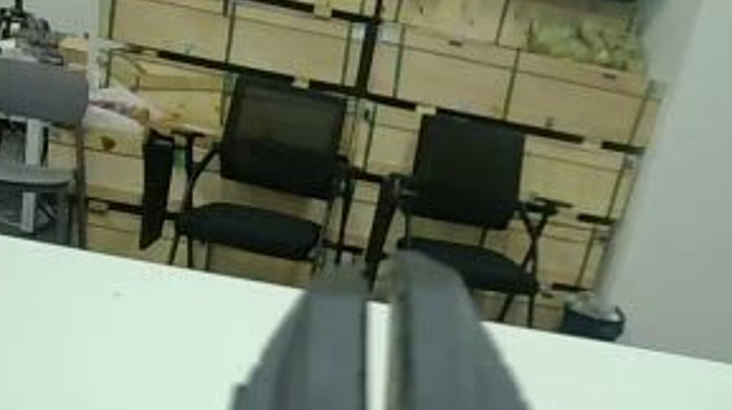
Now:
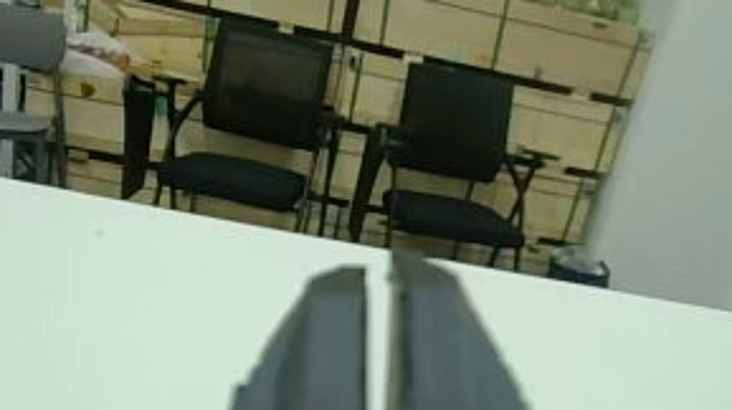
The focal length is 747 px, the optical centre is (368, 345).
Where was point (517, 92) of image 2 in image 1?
[529, 141]
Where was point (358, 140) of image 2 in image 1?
[372, 189]
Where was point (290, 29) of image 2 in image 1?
[305, 83]
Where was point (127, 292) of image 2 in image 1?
[142, 356]
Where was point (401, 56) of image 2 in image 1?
[414, 108]
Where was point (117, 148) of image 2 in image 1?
[136, 199]
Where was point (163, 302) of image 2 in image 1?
[177, 366]
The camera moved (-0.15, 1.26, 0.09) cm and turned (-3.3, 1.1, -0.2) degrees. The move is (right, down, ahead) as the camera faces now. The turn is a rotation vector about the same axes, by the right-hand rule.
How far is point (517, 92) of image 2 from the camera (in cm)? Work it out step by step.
Match in image 1: (529, 141)
Lens distortion: small
With the camera's turn undone = (529, 141) rotated by (3.3, -1.1, 0.2) degrees = (518, 95)
Disparity in y = 95 - 92 = 3 px, too small to triangulate
Estimated depth ≈ 238.9 cm
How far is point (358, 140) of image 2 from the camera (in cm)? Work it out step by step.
Match in image 1: (372, 189)
Lens distortion: small
With the camera's turn undone = (372, 189) rotated by (3.3, -1.1, 0.2) degrees = (358, 143)
Disparity in y = 143 - 140 = 3 px, too small to triangulate
Estimated depth ≈ 247.4 cm
